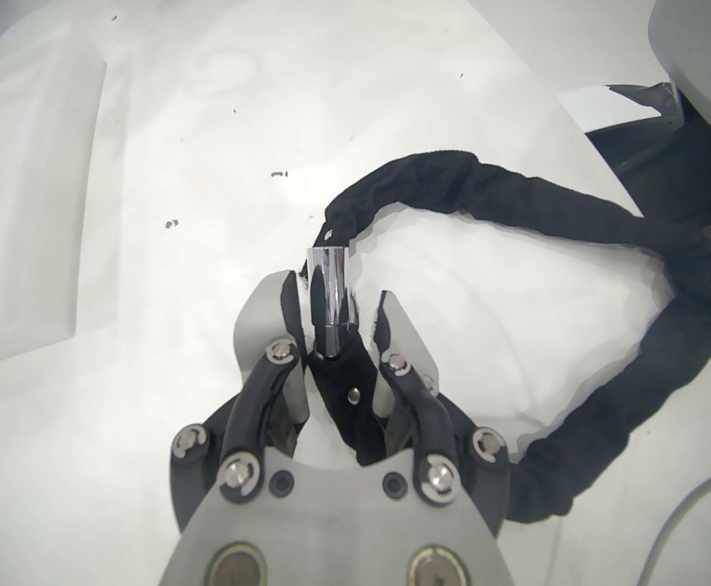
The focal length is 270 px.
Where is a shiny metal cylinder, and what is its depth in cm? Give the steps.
Position in the image: (334, 318)
Edges: (326, 246), (337, 354)
Apparent span = √((337 - 326)² + (354 - 246)²) = 109 px
Real span ≈ 4.9 cm
Depth = focal length · real span / apparent span = 270 · 4.9 / 109 = 12.1 cm
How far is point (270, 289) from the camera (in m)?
0.107
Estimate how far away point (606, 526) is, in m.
0.105
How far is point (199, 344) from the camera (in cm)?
14.9
